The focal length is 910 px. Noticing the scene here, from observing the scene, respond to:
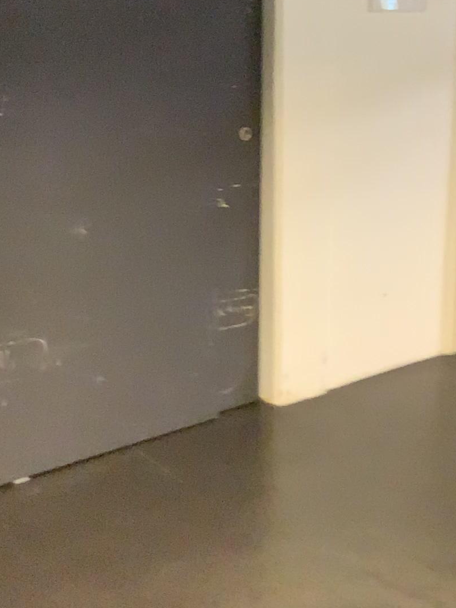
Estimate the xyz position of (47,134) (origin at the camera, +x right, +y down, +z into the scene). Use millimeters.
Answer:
(-552, -519, 2767)

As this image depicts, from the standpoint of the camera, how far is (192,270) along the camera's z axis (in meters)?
3.22

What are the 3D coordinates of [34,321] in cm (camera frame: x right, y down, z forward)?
(-61, 5, 290)

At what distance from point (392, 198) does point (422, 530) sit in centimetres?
149

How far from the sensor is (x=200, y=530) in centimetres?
270

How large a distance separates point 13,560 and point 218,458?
31.9 inches

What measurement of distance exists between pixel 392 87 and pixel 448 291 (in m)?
0.97

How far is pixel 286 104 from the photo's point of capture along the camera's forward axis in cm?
326

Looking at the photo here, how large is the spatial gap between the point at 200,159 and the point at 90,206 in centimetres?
45

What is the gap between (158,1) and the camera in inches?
113

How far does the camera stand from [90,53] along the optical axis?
9.11 feet

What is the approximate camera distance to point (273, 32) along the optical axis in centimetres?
316

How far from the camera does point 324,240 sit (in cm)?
352

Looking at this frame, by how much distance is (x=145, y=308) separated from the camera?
3134mm

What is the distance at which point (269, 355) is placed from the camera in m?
3.50

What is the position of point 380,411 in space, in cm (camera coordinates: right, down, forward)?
(58, 41, 351)
